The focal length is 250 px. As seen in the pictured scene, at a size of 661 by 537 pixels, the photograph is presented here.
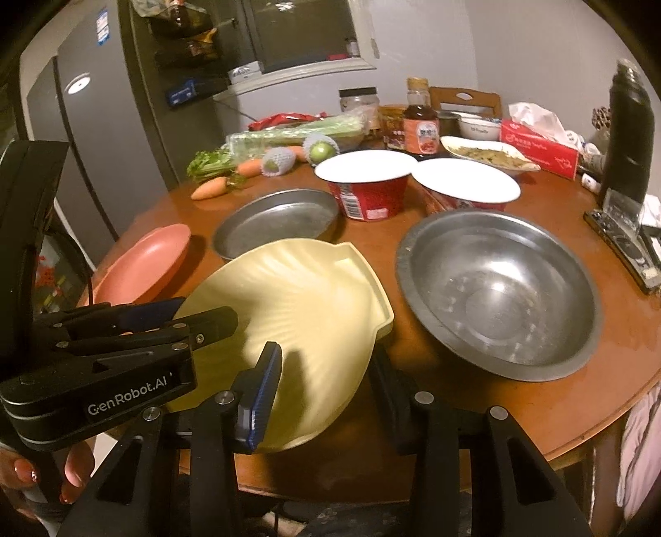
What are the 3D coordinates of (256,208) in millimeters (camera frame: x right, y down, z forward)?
(-87, -93, 303)

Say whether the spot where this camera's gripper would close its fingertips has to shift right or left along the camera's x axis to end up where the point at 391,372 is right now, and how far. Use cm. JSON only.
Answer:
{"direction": "right", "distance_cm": 2.4}

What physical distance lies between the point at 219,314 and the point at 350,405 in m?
0.093

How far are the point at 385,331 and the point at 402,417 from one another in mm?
56

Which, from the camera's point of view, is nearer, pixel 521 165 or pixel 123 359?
pixel 123 359

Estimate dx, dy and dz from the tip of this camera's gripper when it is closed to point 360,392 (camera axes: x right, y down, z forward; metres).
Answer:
(0.019, 0.025, 0.005)

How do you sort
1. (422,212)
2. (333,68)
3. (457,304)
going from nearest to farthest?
(457,304), (422,212), (333,68)

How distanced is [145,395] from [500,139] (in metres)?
0.610

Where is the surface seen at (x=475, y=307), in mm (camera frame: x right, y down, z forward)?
(106, 17, 158)

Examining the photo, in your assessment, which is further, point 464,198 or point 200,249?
point 200,249

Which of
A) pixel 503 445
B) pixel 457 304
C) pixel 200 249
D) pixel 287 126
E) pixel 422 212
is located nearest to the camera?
pixel 503 445

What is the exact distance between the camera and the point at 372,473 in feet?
0.327

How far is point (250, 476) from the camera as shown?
0.105 m

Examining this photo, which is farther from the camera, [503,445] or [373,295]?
[373,295]

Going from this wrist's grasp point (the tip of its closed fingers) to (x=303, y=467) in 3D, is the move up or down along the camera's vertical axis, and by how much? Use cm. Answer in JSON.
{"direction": "down", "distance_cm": 6.0}

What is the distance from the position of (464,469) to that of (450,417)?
6.6 cm

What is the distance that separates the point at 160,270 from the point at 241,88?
1.364 m

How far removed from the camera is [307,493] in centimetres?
9.6

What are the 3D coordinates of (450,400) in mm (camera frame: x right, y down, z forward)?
(69, 65, 119)

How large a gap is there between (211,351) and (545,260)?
24.9cm

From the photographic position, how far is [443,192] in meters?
0.181

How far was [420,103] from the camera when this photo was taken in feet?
1.026

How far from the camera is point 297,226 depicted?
0.890 feet

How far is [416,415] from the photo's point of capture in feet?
0.232

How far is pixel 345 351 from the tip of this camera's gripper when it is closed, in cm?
1.0

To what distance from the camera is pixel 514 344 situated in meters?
0.130

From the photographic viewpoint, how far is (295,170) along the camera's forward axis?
43.5 cm
